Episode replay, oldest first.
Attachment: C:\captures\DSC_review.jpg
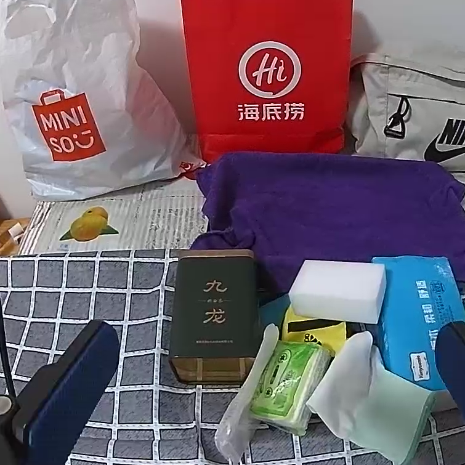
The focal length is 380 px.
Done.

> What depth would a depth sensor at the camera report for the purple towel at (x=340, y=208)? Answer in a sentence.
The range from the camera to the purple towel at (x=340, y=208) is 51.7 cm.
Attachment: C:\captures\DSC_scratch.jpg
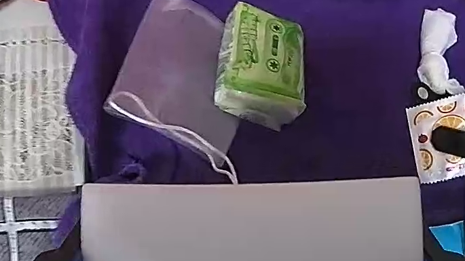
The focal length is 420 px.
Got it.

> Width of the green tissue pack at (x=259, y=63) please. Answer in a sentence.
The breadth of the green tissue pack at (x=259, y=63) is about 5.8 cm.
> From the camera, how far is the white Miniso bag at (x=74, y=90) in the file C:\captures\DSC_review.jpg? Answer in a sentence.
From where the picture was taken, the white Miniso bag at (x=74, y=90) in the file C:\captures\DSC_review.jpg is about 39.2 cm away.
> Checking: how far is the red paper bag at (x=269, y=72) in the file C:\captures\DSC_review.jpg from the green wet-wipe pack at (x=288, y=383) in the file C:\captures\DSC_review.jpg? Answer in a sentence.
The vector from the red paper bag at (x=269, y=72) in the file C:\captures\DSC_review.jpg to the green wet-wipe pack at (x=288, y=383) in the file C:\captures\DSC_review.jpg has a length of 39.5 cm.
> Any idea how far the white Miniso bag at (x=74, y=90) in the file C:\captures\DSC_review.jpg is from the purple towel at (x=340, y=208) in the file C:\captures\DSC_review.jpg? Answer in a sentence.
The distance of the white Miniso bag at (x=74, y=90) in the file C:\captures\DSC_review.jpg from the purple towel at (x=340, y=208) in the file C:\captures\DSC_review.jpg is about 38.0 cm.
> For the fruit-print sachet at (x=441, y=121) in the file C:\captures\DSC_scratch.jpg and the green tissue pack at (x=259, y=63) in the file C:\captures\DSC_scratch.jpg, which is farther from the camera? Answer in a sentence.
Of the pair the fruit-print sachet at (x=441, y=121) in the file C:\captures\DSC_scratch.jpg and the green tissue pack at (x=259, y=63) in the file C:\captures\DSC_scratch.jpg, the one farther out is the fruit-print sachet.
